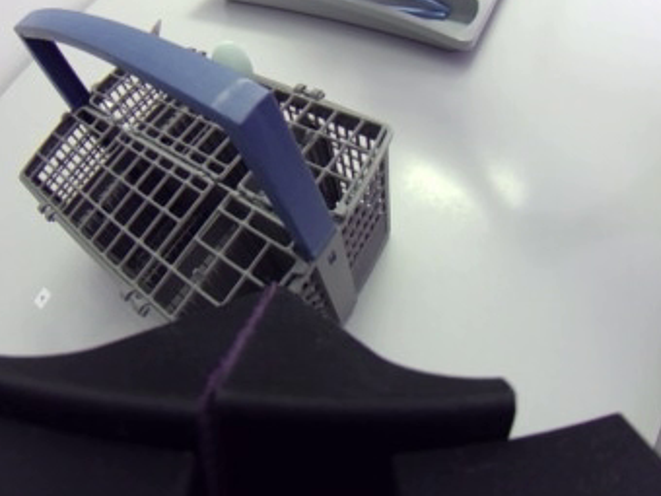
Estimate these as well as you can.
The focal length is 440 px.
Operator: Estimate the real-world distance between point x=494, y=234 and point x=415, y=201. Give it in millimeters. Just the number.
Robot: 68
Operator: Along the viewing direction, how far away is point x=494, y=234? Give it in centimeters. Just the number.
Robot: 31.9
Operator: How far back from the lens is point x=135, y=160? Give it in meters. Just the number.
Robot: 0.241
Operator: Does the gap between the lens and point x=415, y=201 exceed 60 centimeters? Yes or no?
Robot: no
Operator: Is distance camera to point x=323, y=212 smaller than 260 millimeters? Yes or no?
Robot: yes
